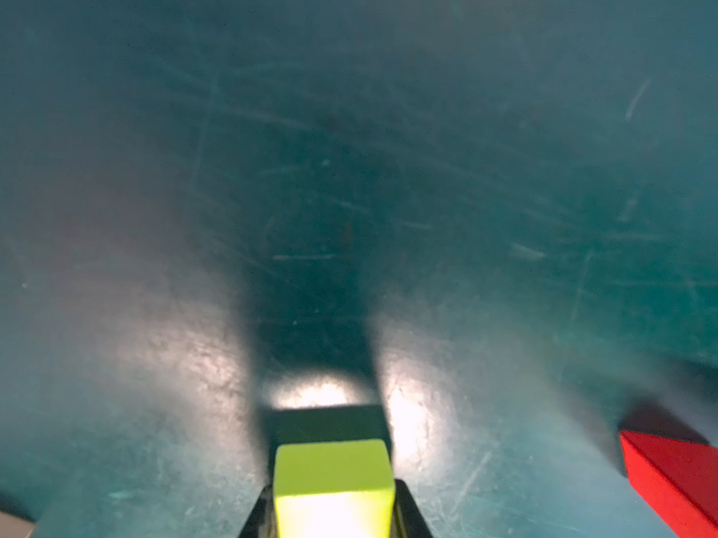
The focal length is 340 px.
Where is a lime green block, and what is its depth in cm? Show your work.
Position in the image: (332, 477)
Edges: (275, 505), (392, 505)
Size in pixels = 392 - 275 = 117 px
Real size ~ 2.7 cm
Distance = focal length * real size / size in pixels = 340 * 2.7 / 117 = 7.8 cm
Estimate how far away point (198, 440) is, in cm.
8.8
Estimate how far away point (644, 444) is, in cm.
9.2
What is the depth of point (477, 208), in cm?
6.7
